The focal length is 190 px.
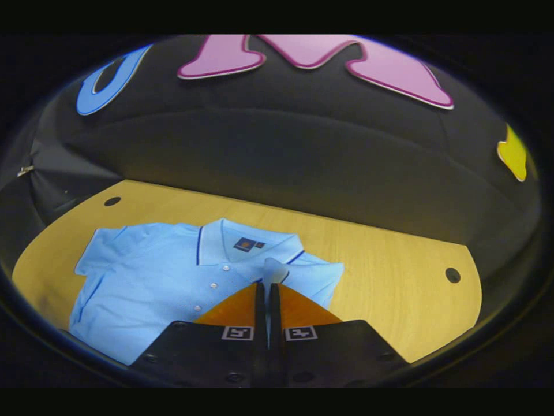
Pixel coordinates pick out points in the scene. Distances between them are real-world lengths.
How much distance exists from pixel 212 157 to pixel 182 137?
0.272 feet

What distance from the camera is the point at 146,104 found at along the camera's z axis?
0.874ft

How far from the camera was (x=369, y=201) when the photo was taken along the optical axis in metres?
0.339

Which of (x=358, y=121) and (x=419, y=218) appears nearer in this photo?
(x=358, y=121)

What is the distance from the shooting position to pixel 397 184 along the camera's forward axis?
291mm

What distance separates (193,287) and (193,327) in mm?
151

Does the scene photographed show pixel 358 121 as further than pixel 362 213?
No

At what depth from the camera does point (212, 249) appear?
25.5 cm

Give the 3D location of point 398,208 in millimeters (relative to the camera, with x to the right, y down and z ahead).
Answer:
(244, -5, 326)

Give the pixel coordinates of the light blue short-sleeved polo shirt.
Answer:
(155, 283)

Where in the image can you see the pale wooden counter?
[386, 289]

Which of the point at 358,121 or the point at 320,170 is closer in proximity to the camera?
the point at 358,121

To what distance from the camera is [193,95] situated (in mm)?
248

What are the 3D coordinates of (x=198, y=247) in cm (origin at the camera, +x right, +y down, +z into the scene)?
(-11.4, 6.4, 25.6)

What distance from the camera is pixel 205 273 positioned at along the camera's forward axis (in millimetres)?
217

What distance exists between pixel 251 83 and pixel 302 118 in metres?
0.097

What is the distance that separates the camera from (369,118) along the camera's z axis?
22.3 cm

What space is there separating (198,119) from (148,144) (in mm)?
183

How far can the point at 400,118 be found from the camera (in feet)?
0.666
